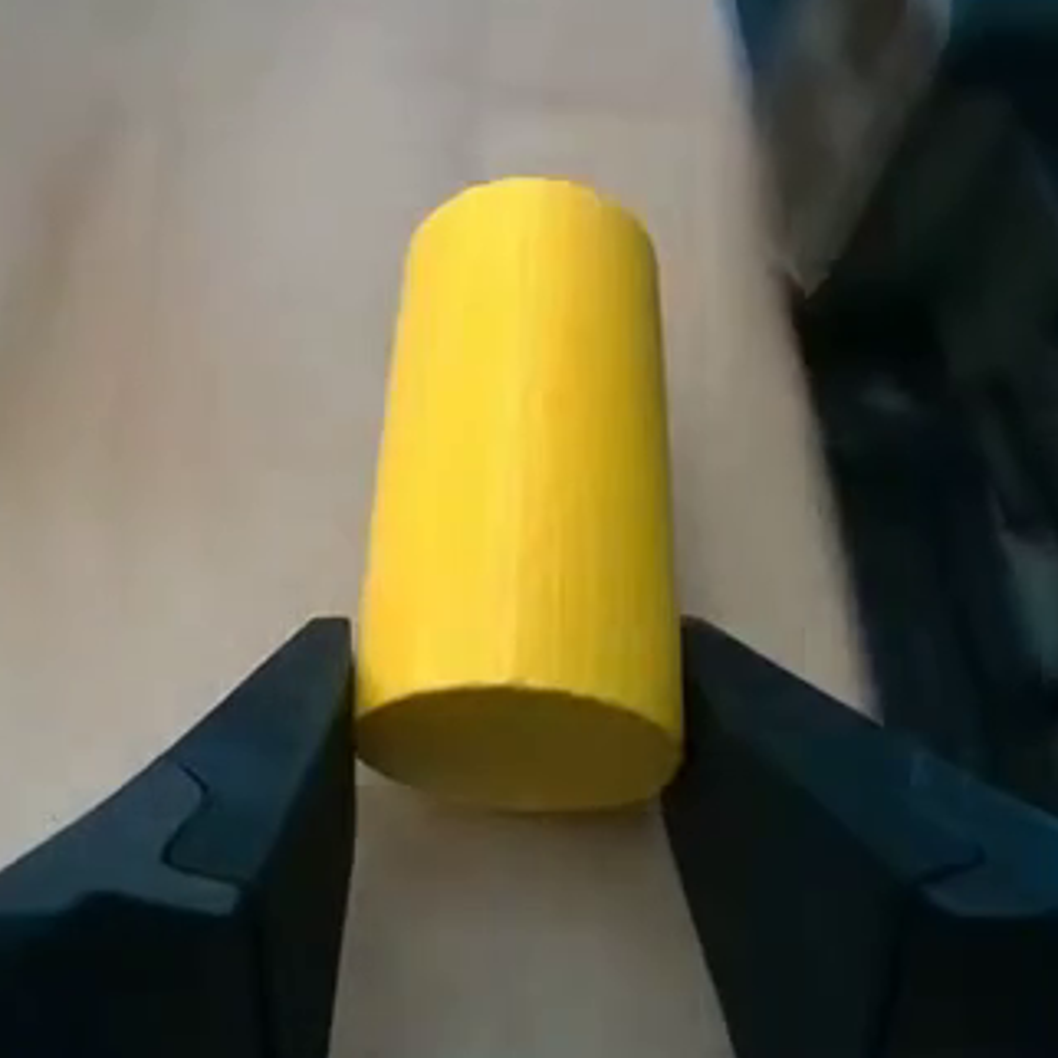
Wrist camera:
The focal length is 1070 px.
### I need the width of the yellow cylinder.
26 mm

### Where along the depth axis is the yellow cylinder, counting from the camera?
89 mm

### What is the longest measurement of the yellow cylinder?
63 mm

